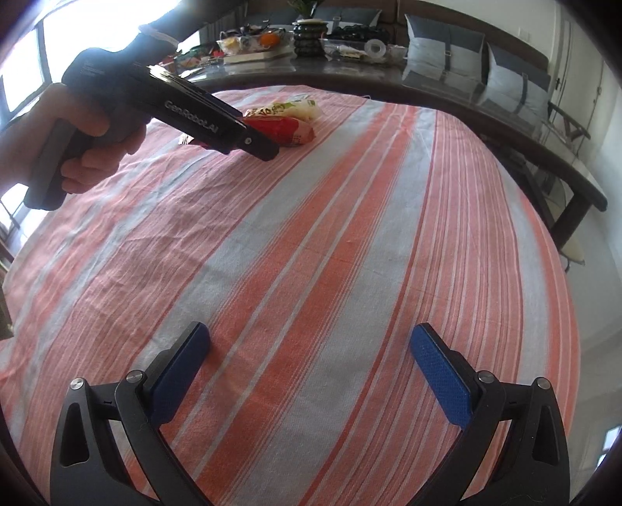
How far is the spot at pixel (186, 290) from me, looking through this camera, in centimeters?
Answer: Approximately 12.4 cm
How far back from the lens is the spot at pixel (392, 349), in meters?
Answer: Approximately 0.104 m
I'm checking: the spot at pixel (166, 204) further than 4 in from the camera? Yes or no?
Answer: Yes
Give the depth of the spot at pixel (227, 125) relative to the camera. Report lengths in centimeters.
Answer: Approximately 11.3 cm
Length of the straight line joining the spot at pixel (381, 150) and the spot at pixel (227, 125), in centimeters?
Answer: Approximately 15.4 cm
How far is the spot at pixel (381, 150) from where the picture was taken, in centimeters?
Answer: Approximately 20.9 cm
